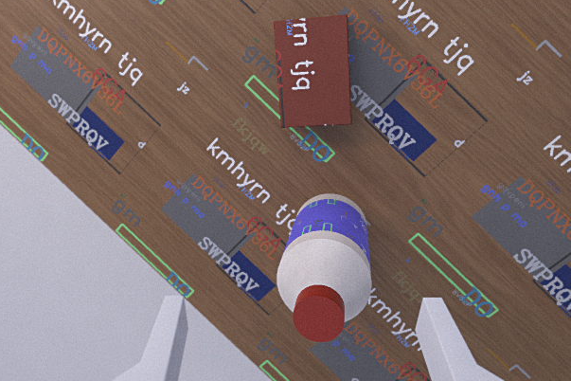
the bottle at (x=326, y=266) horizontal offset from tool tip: 2.5 cm to the right
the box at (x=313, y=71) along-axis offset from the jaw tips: 22.9 cm
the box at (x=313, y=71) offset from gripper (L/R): 2.2 cm to the right
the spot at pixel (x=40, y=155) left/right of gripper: left
